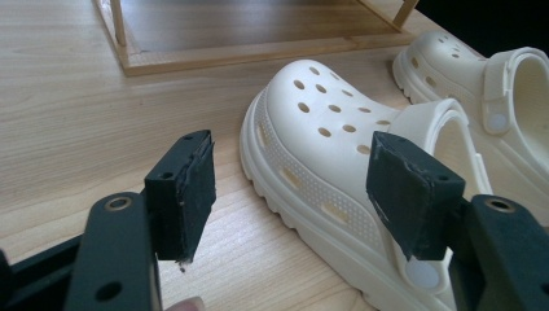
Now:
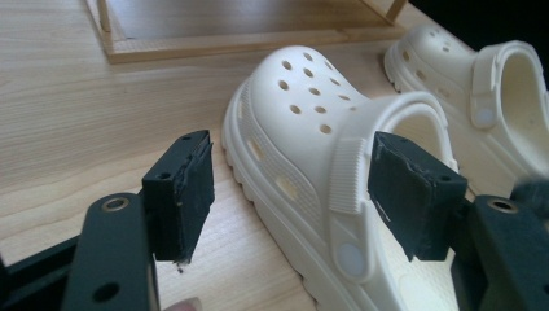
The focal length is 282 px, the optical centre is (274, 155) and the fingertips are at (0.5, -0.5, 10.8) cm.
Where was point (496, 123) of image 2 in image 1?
[509, 129]
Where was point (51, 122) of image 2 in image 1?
[71, 135]
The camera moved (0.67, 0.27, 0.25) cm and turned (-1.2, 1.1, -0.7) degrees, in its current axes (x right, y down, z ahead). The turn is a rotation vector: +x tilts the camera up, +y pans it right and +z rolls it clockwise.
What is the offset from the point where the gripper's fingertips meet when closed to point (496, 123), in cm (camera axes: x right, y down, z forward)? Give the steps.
In image 1: (509, 129)
Lens distortion: small
Without the rotation = (509, 129) rotated by (1.2, -1.1, 0.7) degrees = (501, 126)
Disparity in x = 501 - 496 = 5 px, too small to triangulate
Depth ~ 25.9 cm
Right of the camera ~ 20.6 cm
Down from the camera ~ -3.0 cm
Offset = (right, down, depth) - fingertips = (20.6, -3.0, 25.9) - (0.5, -0.5, 10.8) = (20.1, -2.5, 15.1) cm
Between the fingers? no
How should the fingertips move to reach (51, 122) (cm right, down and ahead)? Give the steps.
In image 1: (71, 135)
Lens distortion: small
Without the rotation = (71, 135) rotated by (1.2, -1.1, 0.7) degrees = (63, 126)
Disparity in x = 63 - 51 = 12 px
Pixels from centre = 63 - 274 = -211 px
Depth = (focal length * move right - pixels from centre * move ahead) / disparity = (282 * 0.67 - (-211) * 0.25) / 12 = (188.94 - (-52.75)) / 12 = 241.69 / 12 = 20.1 cm
Right of the camera ~ -16.1 cm
Down from the camera ~ -2.4 cm
Offset = (right, down, depth) - fingertips = (-16.1, -2.4, 20.1) - (0.5, -0.5, 10.8) = (-16.6, -1.9, 9.3) cm
Between the fingers? no
